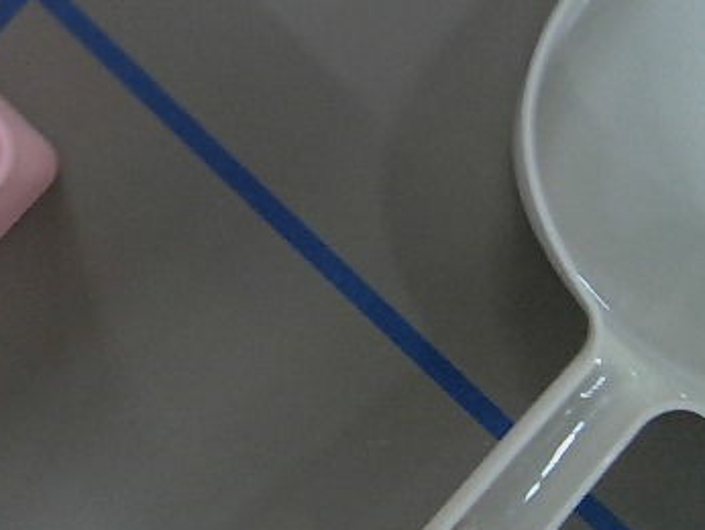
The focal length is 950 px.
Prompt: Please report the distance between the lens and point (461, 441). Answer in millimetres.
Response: ~399mm.

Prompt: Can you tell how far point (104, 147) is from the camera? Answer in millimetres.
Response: ~385mm.

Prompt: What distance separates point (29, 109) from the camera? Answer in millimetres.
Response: ~383mm.

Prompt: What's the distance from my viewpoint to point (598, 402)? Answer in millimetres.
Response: ~348mm.

